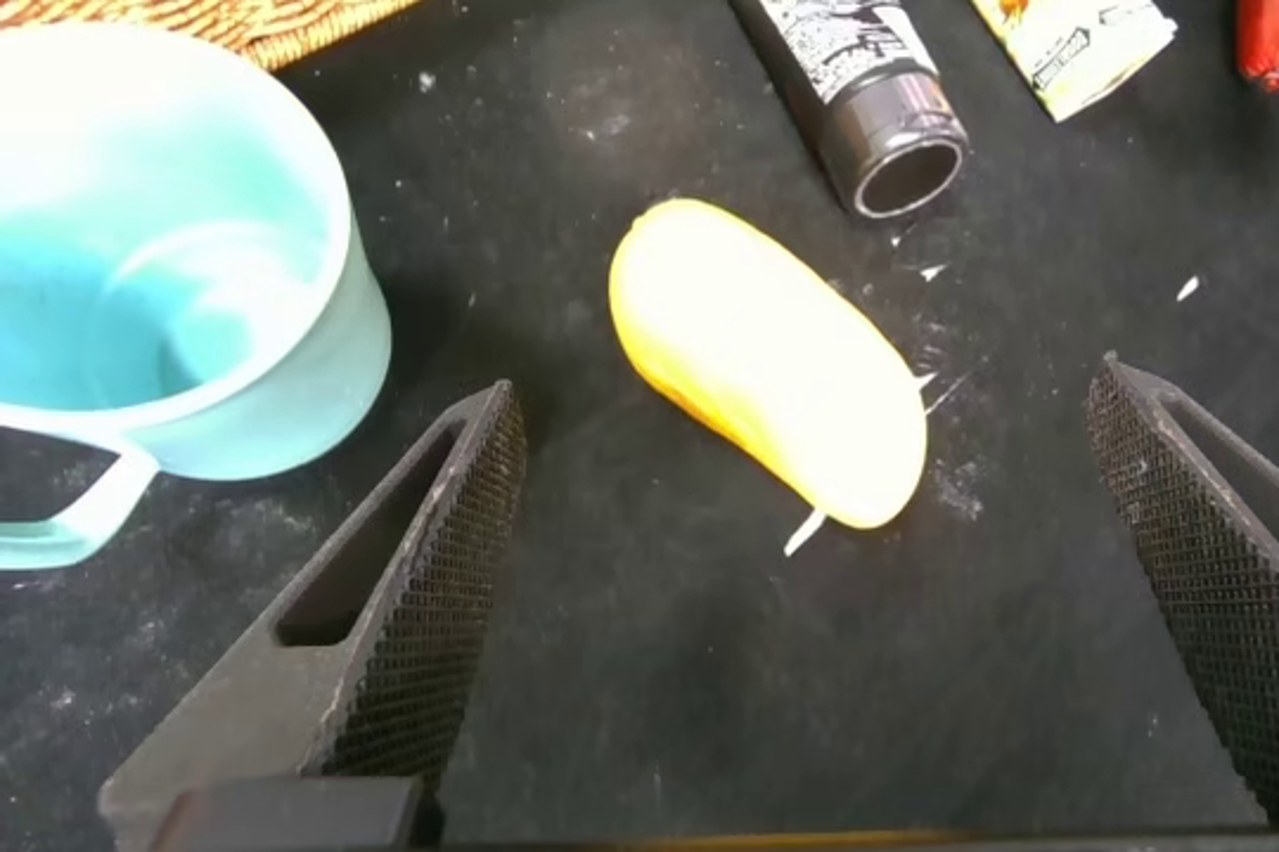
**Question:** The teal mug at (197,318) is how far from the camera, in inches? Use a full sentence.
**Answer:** The teal mug at (197,318) is at a depth of 8.7 inches.

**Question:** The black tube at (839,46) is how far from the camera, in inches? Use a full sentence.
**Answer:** The black tube at (839,46) is at a depth of 10.6 inches.

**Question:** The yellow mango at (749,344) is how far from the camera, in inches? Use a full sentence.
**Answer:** The yellow mango at (749,344) is at a depth of 8.7 inches.

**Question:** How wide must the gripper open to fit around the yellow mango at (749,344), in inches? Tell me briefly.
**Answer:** Measured across, the yellow mango at (749,344) comes to 2.2 inches.

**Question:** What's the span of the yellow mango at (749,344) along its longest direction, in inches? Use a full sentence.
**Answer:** In the real world, the longest dimension of the yellow mango at (749,344) is about 4.5 inches.

